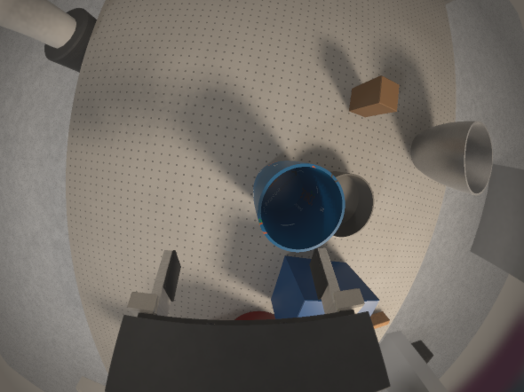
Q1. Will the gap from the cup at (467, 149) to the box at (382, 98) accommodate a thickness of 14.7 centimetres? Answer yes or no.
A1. No

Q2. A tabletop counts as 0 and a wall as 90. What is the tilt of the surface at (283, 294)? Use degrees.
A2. 90

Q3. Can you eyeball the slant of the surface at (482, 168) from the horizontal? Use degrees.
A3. 89

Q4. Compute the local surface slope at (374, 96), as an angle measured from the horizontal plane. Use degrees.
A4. 90

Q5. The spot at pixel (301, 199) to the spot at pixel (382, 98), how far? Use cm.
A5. 14.4

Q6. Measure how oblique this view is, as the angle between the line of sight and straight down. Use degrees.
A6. 14

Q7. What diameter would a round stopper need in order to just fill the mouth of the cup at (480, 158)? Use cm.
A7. 8.4

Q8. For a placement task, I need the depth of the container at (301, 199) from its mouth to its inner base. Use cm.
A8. 9.5

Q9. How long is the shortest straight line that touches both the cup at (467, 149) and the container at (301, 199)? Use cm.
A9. 15.7

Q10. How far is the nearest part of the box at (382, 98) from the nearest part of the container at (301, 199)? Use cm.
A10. 9.7

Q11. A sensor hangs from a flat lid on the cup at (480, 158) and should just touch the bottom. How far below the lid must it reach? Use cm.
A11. 10.5

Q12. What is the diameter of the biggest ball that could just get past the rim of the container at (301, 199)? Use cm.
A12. 6.5

